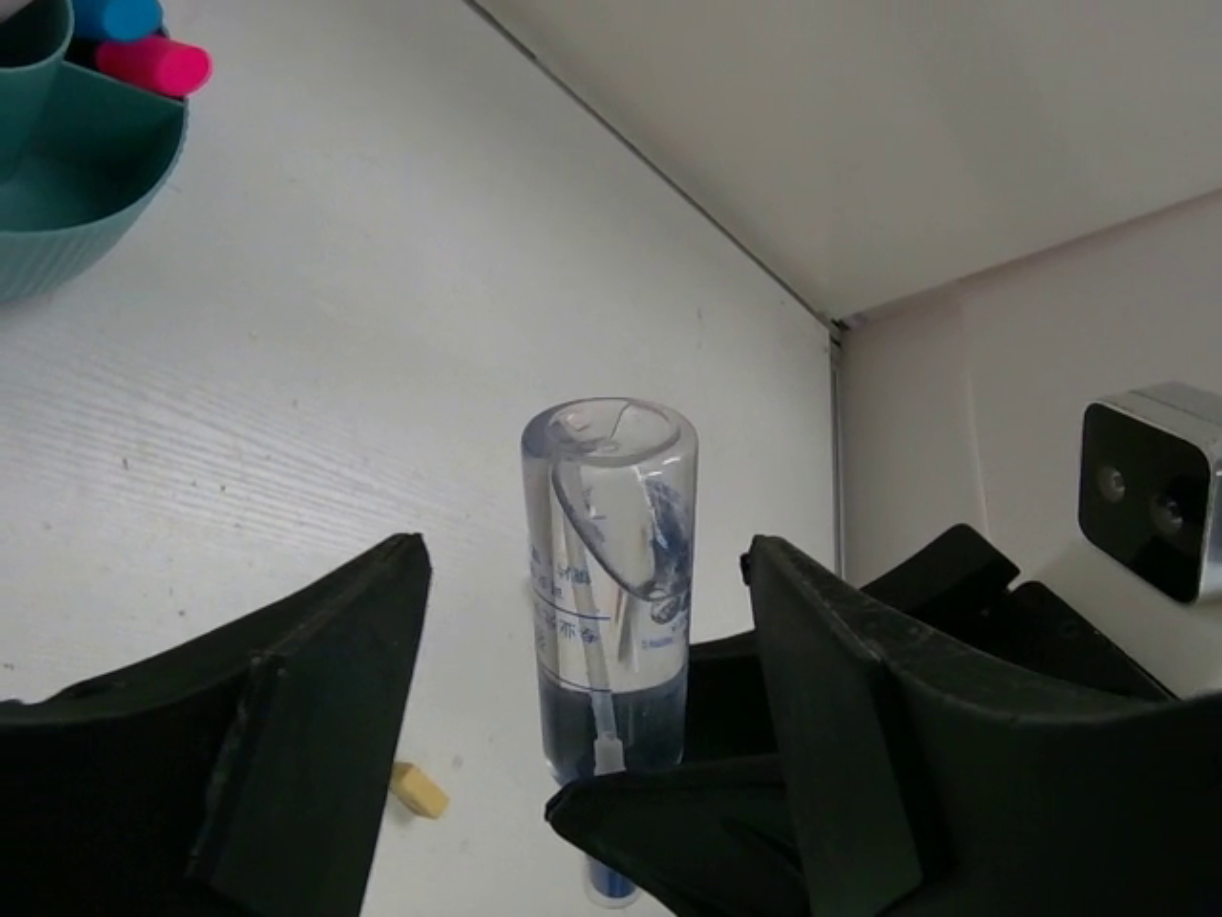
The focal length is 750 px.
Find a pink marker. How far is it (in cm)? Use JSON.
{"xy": [163, 65], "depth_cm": 27.6}
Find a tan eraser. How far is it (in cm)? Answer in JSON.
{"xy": [413, 788], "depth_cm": 39.3}
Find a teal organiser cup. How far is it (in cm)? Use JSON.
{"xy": [35, 67], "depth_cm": 23.9}
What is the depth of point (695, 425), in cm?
68.4
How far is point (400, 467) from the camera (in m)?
0.446
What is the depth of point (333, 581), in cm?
11.5
